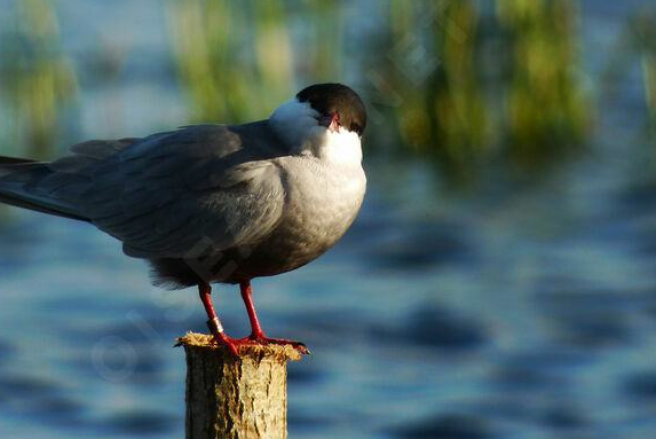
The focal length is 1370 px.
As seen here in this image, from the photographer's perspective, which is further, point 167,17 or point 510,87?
point 167,17

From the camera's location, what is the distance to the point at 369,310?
32.5 ft

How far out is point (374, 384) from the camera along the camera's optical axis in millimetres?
8874

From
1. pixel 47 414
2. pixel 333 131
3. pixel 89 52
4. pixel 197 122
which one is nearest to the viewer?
pixel 333 131

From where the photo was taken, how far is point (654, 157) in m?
12.3

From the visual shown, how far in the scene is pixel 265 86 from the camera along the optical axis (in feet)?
33.8

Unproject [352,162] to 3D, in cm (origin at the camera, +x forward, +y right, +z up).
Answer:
(453, 8, 19)

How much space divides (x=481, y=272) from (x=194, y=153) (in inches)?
243

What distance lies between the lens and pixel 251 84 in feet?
34.5

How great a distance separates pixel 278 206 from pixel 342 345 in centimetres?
495

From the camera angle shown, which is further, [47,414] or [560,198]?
[560,198]

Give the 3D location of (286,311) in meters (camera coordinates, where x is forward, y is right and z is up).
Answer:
(9.67, -0.29, -0.65)

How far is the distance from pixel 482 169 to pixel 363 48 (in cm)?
151

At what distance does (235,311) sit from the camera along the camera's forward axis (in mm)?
9536

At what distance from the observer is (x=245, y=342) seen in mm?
4470

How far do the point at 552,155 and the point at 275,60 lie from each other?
288 cm

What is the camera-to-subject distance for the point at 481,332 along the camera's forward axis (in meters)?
9.65

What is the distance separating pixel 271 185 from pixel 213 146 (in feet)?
1.00

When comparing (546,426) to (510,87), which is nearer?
(546,426)

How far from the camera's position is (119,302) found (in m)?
9.91

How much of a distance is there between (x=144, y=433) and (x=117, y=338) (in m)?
1.39

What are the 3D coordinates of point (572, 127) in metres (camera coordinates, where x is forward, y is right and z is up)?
(11.61, 2.06, 0.77)

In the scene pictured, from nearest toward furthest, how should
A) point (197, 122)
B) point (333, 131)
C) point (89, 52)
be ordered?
point (333, 131)
point (197, 122)
point (89, 52)
